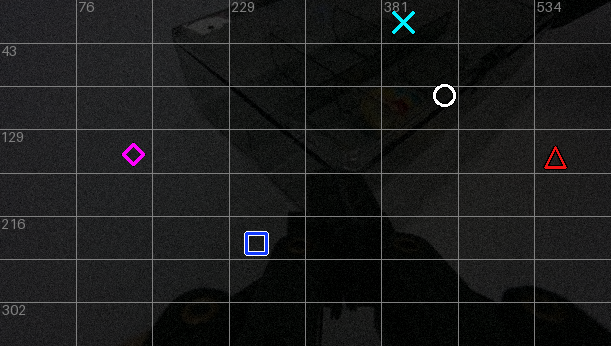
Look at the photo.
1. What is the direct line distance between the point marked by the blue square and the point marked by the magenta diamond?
3.5 in
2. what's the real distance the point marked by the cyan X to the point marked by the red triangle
6.1 in
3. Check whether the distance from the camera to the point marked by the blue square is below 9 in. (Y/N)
Y
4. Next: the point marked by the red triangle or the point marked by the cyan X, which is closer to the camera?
the point marked by the red triangle
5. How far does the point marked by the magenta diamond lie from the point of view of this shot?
6.8 in
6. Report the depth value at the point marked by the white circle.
5.1 in
